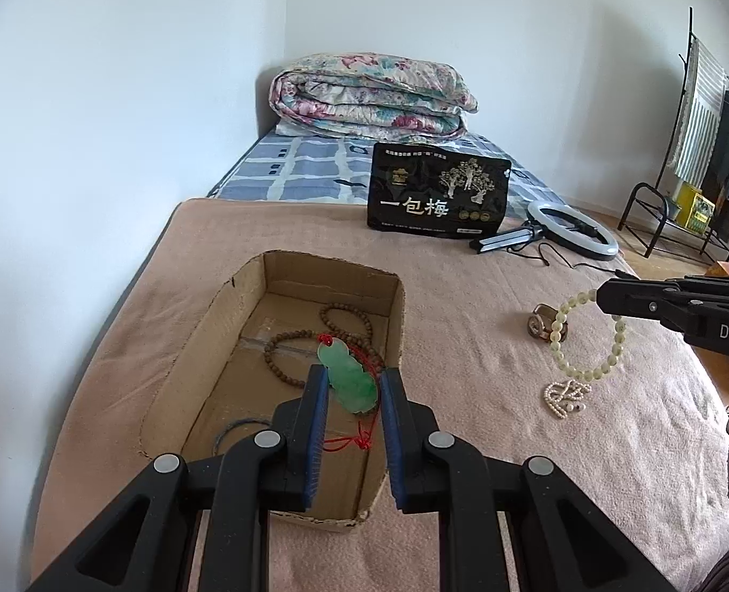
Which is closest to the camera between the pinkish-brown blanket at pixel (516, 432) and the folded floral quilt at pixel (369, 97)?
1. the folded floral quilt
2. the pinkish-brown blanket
2. the pinkish-brown blanket

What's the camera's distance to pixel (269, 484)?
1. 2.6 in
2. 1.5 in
1. 2.6 in

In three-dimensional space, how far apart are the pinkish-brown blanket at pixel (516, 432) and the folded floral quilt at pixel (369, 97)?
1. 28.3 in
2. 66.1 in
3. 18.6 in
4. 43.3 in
4. 43.3 in

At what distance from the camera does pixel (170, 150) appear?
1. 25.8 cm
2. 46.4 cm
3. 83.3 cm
2. 46.4 cm

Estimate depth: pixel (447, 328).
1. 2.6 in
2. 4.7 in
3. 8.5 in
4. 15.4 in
4. 15.4 in

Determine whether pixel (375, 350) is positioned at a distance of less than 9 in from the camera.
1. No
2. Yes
1. No

